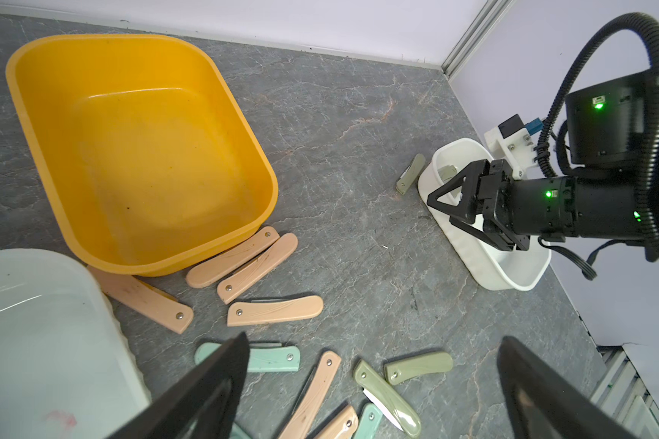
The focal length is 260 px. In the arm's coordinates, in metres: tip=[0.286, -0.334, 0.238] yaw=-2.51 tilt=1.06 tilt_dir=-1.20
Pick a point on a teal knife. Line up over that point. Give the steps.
Teal knife: pixel (274, 357)
Going straight down, the gripper lands at: (276, 363)
Gap right in the image ≈ -0.003 m
Gap up in the image ≈ 0.006 m
Image right, in the arm's axes = (cos(yaw), sin(yaw)) = (cos(-2.51), sin(-2.51)) = (-0.807, -0.590)
Image up, in the arm's axes = (-sin(yaw), cos(yaw)) = (0.590, -0.807)
Move = gap right * image right + gap up * image up = -0.003 * (-0.807, -0.590) + 0.006 * (0.590, -0.807) = (0.006, -0.003) m
New position = tip + move = (0.286, -0.334) + (0.006, -0.003) = (0.292, -0.337) m
Length of the move = sqrt(0.006^2 + (-0.003)^2) = 0.007 m
Already lined up (within 0.02 m)? 0.007 < 0.02, so yes
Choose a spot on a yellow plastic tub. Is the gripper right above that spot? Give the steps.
Yellow plastic tub: pixel (158, 175)
Going straight down, the gripper lands at: (276, 363)
Gap right in the image ≈ -0.160 m
Gap up in the image ≈ 0.171 m
Image right, in the arm's axes = (cos(yaw), sin(yaw)) = (cos(-2.51), sin(-2.51)) = (-0.807, -0.590)
Image up, in the arm's axes = (-sin(yaw), cos(yaw)) = (0.590, -0.807)
Move = gap right * image right + gap up * image up = -0.160 * (-0.807, -0.590) + 0.171 * (0.590, -0.807) = (0.230, -0.044) m
New position = tip + move = (0.286, -0.334) + (0.230, -0.044) = (0.516, -0.378) m
Length of the move = sqrt(0.230^2 + (-0.044)^2) = 0.234 m
Lined up (within 0.02 m)? 0.234 >= 0.02, so no
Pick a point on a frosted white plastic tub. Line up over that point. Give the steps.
Frosted white plastic tub: pixel (497, 267)
Going straight down, the gripper lands at: (276, 363)
Gap right in the image ≈ 0.277 m
Gap up in the image ≈ 0.115 m
Image right, in the arm's axes = (cos(yaw), sin(yaw)) = (cos(-2.51), sin(-2.51)) = (-0.807, -0.590)
Image up, in the arm's axes = (-sin(yaw), cos(yaw)) = (0.590, -0.807)
Move = gap right * image right + gap up * image up = 0.277 * (-0.807, -0.590) + 0.115 * (0.590, -0.807) = (-0.156, -0.256) m
New position = tip + move = (0.286, -0.334) + (-0.156, -0.256) = (0.130, -0.590) m
Length of the move = sqrt((-0.156)^2 + (-0.256)^2) = 0.300 m
Already lined up (within 0.02 m)? 0.300 >= 0.02, so no
